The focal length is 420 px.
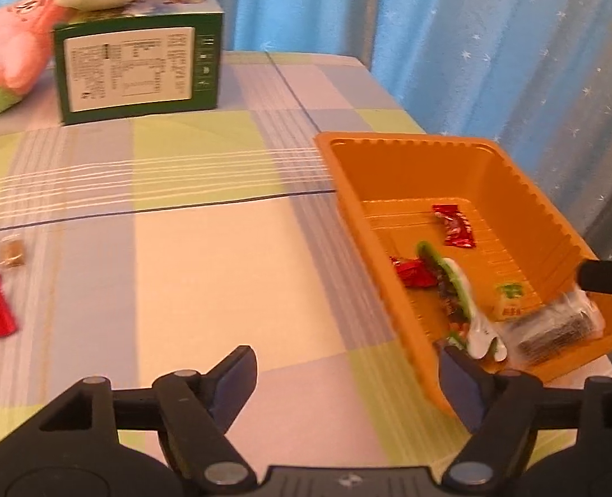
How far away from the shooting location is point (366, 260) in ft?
1.13

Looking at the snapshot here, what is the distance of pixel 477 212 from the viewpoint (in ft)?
1.42

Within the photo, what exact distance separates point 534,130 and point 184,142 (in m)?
0.85

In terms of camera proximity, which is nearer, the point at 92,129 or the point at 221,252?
the point at 221,252

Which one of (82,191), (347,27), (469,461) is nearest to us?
(469,461)

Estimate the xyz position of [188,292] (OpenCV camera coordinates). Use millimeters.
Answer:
(-89, 33, 309)

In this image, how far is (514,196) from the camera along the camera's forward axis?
1.275ft

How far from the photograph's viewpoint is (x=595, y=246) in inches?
44.67

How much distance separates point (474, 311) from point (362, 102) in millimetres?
390

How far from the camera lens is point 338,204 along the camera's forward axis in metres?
0.41

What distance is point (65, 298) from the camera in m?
0.28

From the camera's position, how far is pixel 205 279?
0.32 meters

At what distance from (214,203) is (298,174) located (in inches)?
3.79

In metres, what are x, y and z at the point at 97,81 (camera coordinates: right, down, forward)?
(-0.248, -0.192, 0.419)

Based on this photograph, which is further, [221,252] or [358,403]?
[221,252]

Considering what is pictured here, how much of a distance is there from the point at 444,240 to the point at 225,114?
303 mm

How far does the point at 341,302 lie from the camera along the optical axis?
0.33 m

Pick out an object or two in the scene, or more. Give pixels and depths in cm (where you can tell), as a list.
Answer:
- pink plush (8, 60)
- green box (137, 66): 42.5 cm
- small brown candy (14, 254): 29.2 cm
- orange tray (529, 195): 37.2 cm
